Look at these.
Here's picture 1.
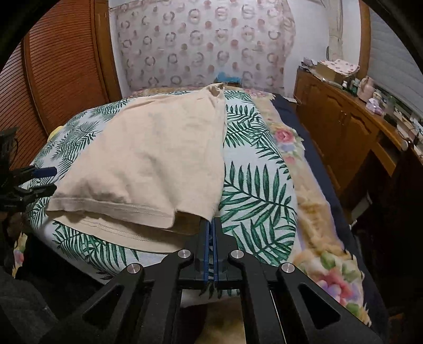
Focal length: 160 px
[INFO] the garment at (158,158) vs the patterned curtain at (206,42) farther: the patterned curtain
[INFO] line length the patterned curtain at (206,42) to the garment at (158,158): 201 centimeters
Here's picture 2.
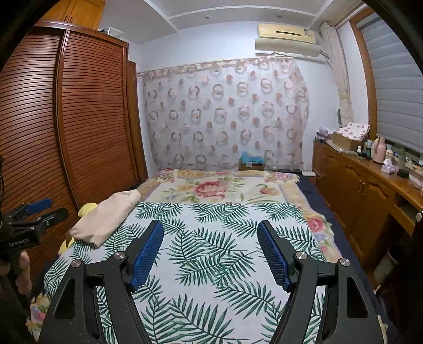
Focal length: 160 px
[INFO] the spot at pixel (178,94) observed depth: 195 centimeters
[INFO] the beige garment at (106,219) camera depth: 41 centimeters
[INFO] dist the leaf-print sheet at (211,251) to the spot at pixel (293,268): 30 centimeters
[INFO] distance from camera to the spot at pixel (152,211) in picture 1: 11 centimeters
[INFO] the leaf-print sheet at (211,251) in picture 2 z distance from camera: 35 centimeters
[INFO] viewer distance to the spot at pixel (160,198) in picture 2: 110 centimeters
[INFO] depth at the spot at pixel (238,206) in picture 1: 14 centimeters
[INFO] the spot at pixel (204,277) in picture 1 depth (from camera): 6 centimeters
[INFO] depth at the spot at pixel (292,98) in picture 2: 168 centimeters
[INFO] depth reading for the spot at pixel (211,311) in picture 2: 21 centimeters
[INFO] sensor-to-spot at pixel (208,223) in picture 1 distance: 11 centimeters
